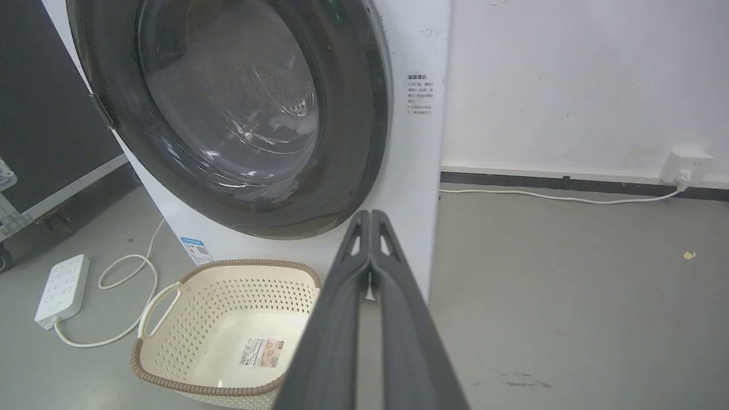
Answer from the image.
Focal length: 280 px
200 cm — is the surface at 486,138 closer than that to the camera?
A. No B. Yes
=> B.
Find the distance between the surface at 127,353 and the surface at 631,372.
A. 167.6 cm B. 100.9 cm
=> B.
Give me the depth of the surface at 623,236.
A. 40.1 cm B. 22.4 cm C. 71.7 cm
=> C.
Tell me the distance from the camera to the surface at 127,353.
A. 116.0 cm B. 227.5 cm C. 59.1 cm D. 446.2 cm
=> C.
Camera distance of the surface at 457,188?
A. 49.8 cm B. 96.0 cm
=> B.
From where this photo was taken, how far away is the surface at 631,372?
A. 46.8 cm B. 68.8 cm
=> A.
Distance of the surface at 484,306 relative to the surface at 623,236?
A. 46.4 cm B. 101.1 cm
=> A.
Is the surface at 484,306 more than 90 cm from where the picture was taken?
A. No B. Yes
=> A.
